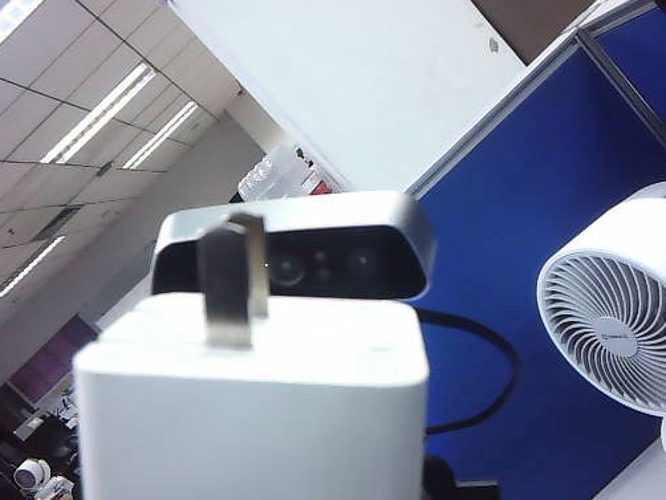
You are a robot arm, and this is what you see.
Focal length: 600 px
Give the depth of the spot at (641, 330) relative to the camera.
~54.6 cm

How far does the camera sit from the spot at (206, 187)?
~589.4 cm

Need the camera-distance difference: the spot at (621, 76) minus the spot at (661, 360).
~14.9 cm

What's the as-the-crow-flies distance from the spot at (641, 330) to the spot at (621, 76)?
~30.8 cm

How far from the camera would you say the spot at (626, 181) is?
~71.2 cm

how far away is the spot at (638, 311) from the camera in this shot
~54.2 cm

